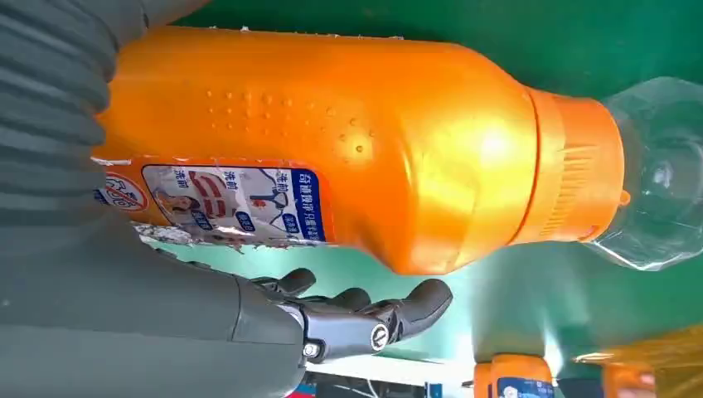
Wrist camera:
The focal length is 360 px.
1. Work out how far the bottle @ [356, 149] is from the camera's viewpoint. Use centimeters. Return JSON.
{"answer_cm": 14.2}
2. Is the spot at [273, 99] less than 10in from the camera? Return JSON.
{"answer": true}
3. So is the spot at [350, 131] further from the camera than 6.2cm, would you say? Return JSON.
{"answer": true}
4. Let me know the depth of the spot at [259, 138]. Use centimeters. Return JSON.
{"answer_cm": 14.7}
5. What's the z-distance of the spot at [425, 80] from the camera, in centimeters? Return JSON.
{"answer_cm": 13.7}
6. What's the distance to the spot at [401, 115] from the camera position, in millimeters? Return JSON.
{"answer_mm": 134}
